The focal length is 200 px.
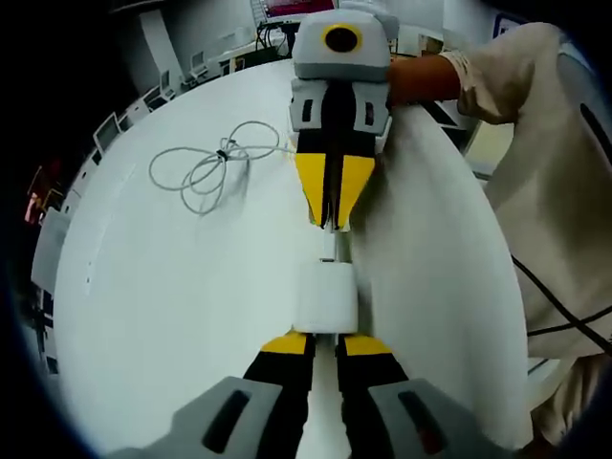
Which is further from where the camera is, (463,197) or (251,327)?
(463,197)

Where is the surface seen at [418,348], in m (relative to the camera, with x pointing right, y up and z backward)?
(0.069, -0.080, -0.116)

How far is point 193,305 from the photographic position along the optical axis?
145 mm

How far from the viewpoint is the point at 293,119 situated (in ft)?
0.45

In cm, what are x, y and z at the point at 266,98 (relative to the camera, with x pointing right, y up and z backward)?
(-10.2, 25.6, -30.3)

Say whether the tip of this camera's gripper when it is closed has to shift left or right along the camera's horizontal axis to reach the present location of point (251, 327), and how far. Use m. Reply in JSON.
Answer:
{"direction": "left", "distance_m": 0.050}

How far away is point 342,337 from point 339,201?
0.08m

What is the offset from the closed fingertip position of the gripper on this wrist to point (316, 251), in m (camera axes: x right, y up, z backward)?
(-0.001, 0.038, -0.034)

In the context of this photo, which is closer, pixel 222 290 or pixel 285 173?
pixel 222 290

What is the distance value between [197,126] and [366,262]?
0.39 metres

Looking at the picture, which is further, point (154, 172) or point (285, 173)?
point (154, 172)

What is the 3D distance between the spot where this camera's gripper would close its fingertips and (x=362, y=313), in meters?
0.03

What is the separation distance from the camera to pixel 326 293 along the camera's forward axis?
0.10 meters

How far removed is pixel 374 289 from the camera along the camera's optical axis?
0.460 ft

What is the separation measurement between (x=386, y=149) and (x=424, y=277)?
0.474 feet

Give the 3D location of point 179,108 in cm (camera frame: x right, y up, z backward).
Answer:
(-42.4, 38.1, -39.9)

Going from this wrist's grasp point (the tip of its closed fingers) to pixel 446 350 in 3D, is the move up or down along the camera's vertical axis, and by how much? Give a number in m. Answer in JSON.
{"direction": "down", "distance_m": 0.034}

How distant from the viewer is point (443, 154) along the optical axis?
19.7 cm

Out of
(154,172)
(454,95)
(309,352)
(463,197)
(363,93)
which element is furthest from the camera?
(154,172)

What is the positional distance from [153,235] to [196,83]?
4271mm

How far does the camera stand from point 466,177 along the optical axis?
0.18 meters

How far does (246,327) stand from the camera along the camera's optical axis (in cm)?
13.5

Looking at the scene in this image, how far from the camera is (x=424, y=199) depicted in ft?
0.56

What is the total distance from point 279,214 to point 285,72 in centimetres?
45.1

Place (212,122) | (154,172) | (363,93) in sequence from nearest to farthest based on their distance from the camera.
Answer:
(363,93) → (154,172) → (212,122)

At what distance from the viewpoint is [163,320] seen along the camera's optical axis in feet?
0.46

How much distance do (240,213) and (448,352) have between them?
21.6cm
